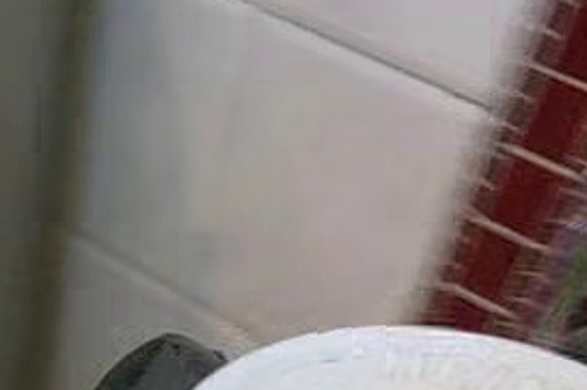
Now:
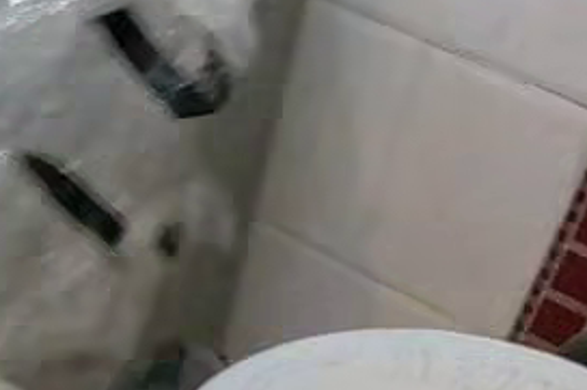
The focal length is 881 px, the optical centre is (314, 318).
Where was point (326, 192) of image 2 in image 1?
[151, 201]
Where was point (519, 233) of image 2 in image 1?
[384, 261]
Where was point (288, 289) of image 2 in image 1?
[114, 320]
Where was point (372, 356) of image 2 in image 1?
moved
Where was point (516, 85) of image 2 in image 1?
[374, 65]
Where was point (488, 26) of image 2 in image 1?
out of view
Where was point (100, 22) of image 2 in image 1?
out of view
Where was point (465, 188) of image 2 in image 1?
[316, 200]
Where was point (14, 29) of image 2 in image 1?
out of view
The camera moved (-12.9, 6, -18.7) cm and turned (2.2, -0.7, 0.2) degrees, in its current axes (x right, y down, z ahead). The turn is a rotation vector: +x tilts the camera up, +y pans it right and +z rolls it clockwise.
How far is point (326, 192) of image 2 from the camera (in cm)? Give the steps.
Match in image 1: (151, 201)
Lens distortion: small
Without the rotation = (151, 201) rotated by (-2.2, 0.7, -0.2) degrees = (162, 236)
Shift in x = 162 − 326 = -164 px
Pixels from centre = 162 − 314 = -152 px
Depth = (focal length × move right − pixels from centre × move ahead) ÷ shift = (881 × (-12.9) − (-152) × (-18.7)) ÷ (-164) = (-11364.9 − 2842.4) ÷ (-164) = -14207.3 ÷ (-164) = 86.6 cm
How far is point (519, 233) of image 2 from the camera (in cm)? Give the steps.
Match in image 1: (384, 261)
Lens distortion: small
Without the rotation = (384, 261) rotated by (-2.2, 0.7, -0.2) degrees = (395, 295)
Shift in x = 395 − 519 = -124 px
Pixels from centre = 395 − 314 = 81 px
Depth = (focal length × move right − pixels from centre × move ahead) ÷ shift = (881 × (-12.9) − 81 × (-18.7)) ÷ (-124) = (-11364.9 − (-1514.7)) ÷ (-124) = -9850.2 ÷ (-124) = 79.4 cm
